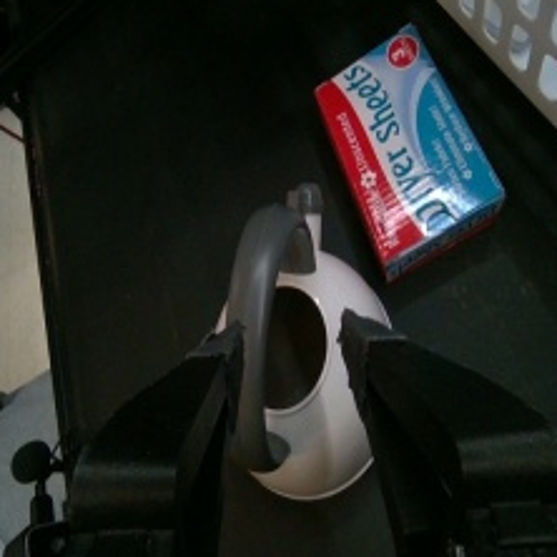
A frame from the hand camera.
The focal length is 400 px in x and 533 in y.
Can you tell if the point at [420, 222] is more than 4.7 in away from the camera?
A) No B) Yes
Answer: B)
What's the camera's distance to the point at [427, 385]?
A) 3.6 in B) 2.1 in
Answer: A)
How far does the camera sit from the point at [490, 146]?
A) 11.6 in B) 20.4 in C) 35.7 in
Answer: A)
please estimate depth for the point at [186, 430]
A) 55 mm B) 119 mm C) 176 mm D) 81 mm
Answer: D)
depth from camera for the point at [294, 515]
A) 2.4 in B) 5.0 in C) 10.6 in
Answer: C)
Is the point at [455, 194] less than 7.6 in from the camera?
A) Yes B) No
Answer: B)
